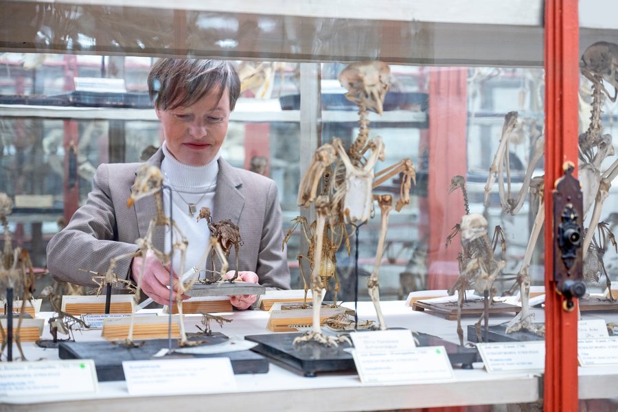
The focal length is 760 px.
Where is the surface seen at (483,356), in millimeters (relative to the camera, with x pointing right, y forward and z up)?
(305, 1334, -264)

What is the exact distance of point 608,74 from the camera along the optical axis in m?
1.63

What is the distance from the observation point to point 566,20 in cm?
140

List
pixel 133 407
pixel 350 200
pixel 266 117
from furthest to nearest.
pixel 266 117, pixel 350 200, pixel 133 407

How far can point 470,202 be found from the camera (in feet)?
5.61

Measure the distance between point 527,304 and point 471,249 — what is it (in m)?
0.16

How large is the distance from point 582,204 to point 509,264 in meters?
0.26

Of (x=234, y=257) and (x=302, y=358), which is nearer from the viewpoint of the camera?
(x=302, y=358)

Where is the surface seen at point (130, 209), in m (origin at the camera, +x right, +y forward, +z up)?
(-0.45, 1.91, -0.01)

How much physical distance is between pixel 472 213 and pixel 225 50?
64 cm

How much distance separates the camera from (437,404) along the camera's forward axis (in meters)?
1.25

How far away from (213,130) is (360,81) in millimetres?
840

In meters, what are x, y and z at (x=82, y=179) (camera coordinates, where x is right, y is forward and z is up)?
(-0.62, 2.09, 0.07)

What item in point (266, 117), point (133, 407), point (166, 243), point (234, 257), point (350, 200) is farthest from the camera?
point (266, 117)

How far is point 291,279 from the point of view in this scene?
7.97 feet

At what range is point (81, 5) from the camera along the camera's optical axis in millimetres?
1477

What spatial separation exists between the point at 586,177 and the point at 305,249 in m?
0.91

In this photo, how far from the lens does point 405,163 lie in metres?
1.39

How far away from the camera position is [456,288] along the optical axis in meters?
1.60

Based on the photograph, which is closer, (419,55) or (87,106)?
(419,55)

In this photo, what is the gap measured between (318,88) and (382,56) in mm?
429

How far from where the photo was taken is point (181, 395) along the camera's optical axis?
1.13 metres

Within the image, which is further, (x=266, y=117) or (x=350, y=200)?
(x=266, y=117)
